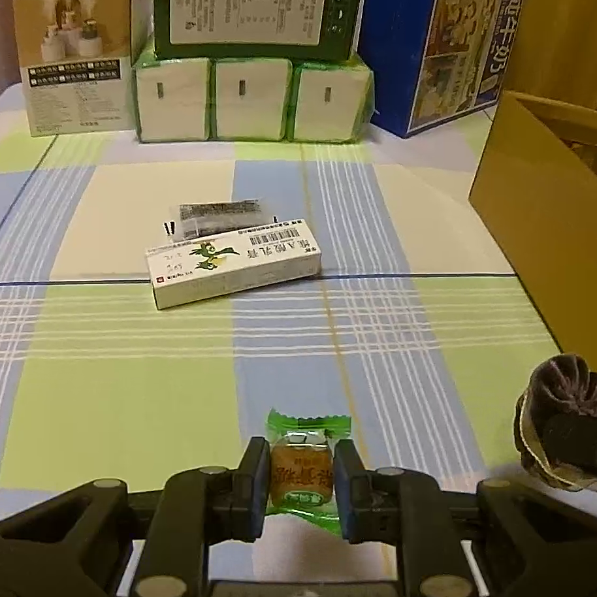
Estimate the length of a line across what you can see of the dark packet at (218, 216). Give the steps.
Actual size ≈ 7.3 cm
Edges: (174, 224), (261, 209)
Size in the image = √((261 − 174)² + (224 − 209)²) = 88 px
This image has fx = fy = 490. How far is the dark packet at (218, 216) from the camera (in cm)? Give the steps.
Depth = focal length × actual size ÷ size in the image = 490 × 7.3 ÷ 88 = 40.6 cm
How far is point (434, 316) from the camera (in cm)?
36.9
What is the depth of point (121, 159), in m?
0.469
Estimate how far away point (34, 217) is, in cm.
39.7
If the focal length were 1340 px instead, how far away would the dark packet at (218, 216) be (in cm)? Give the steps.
Depth = focal length × actual size ÷ size in the image = 1340 × 7.3 ÷ 88 = 111.2 cm
